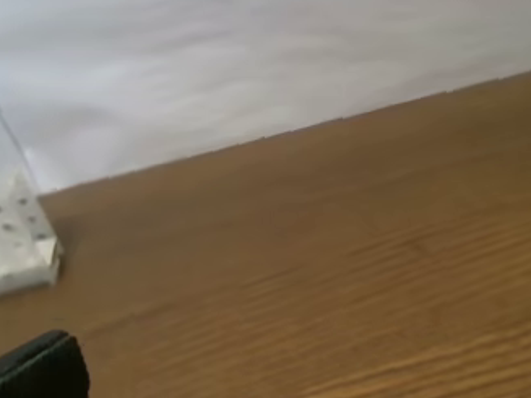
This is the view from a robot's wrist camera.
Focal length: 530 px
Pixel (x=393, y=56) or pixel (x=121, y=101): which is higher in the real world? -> pixel (x=121, y=101)
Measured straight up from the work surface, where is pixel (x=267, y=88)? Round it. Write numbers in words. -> six centimetres
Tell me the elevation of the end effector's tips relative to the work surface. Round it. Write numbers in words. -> eighteen centimetres
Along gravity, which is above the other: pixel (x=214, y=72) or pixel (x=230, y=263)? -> pixel (x=214, y=72)
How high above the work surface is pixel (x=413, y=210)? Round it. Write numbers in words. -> zero centimetres
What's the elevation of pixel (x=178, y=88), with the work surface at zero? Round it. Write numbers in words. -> eight centimetres
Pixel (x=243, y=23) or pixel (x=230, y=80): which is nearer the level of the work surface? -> pixel (x=230, y=80)
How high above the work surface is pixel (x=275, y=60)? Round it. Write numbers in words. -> nine centimetres
